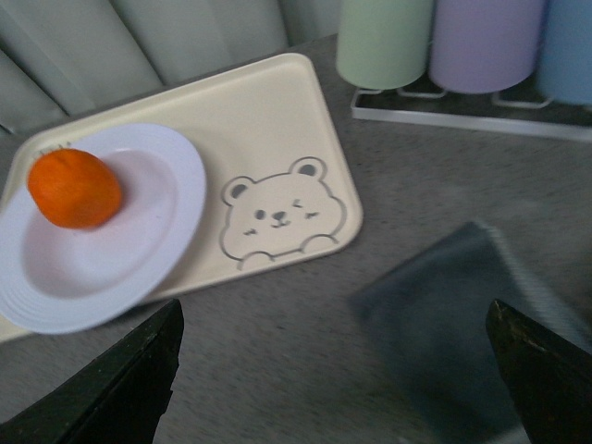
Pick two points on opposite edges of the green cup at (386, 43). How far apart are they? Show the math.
Real size: about 7.4 cm
Edges: (338, 41), (428, 46)
Apparent size = sqrt((428 - 338)^2 + (46 - 41)^2) = 90 px
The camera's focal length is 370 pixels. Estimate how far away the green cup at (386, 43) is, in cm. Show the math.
Distance from the camera = focal length * real size / apparent size = 370 * 7.4 / 90 = 30.4 cm
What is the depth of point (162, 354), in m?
0.087
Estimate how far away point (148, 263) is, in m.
0.315
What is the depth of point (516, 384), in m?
0.089
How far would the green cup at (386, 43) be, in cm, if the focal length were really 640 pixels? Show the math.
Distance from the camera = focal length * real size / apparent size = 640 * 7.4 / 90 = 52.6 cm
